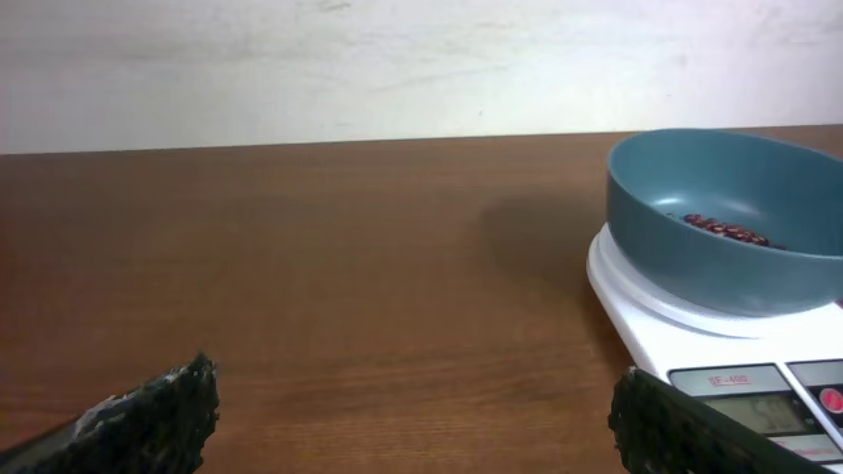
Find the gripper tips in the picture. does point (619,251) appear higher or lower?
higher
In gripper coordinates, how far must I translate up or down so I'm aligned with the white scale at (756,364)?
down: 108 millimetres
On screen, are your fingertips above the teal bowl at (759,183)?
no
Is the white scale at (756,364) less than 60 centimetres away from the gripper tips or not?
yes
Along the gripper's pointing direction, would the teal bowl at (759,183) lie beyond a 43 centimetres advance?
no
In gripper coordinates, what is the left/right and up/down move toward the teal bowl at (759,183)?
right: 262 millimetres, down: 35 millimetres
